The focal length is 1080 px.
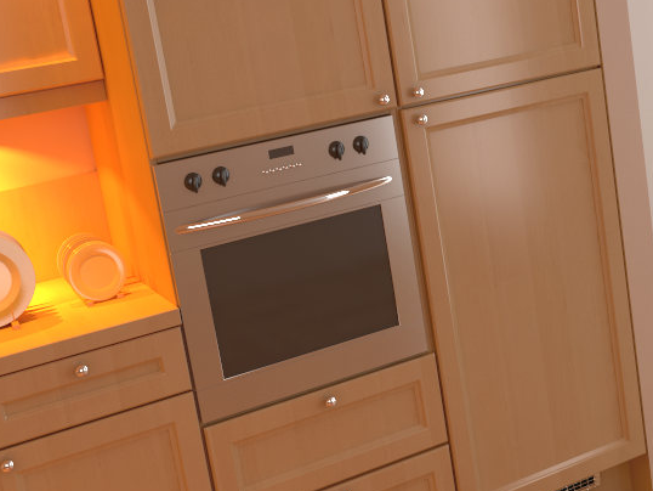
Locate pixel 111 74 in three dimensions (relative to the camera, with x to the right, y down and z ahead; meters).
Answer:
(-0.48, -0.38, 2.44)

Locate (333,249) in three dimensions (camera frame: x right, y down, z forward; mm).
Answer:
(16, 9, 2492)

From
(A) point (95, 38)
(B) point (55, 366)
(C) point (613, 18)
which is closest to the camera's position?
(B) point (55, 366)

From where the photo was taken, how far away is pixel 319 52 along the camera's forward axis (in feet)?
7.91

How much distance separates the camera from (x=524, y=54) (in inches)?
103

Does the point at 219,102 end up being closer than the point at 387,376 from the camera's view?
Yes

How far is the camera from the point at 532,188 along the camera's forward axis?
106 inches

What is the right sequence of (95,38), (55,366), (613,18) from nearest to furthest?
(55,366)
(95,38)
(613,18)

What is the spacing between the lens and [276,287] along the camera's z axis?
2449mm

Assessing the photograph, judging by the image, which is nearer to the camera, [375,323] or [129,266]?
[375,323]

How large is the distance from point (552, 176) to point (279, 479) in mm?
1003

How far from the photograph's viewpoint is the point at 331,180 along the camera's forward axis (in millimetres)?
2462

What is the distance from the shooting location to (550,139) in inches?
106

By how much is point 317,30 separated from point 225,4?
222 mm

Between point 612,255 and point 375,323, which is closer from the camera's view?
point 375,323

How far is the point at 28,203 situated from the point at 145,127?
646 mm

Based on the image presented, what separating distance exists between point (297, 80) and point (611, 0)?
2.92 feet

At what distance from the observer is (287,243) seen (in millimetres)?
2443

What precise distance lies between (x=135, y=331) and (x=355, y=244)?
54 centimetres

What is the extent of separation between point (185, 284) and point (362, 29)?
0.70 metres

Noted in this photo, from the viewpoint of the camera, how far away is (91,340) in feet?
7.52

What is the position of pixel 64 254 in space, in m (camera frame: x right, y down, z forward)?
(-0.62, 0.02, 2.60)

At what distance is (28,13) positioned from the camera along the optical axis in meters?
2.41
